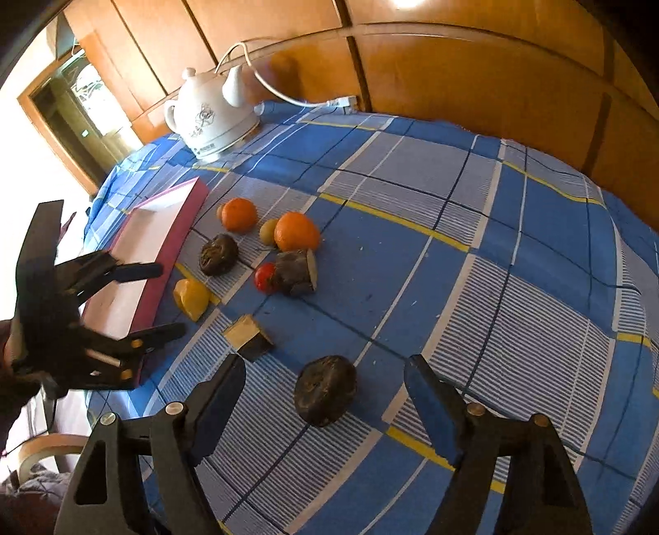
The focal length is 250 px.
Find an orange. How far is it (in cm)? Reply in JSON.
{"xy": [296, 231], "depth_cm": 20.4}
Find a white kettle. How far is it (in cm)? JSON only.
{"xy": [211, 116], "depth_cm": 32.7}
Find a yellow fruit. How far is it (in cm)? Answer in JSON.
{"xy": [190, 294], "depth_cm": 20.9}
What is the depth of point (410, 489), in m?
0.117
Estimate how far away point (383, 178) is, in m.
0.256
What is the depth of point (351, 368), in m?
0.149
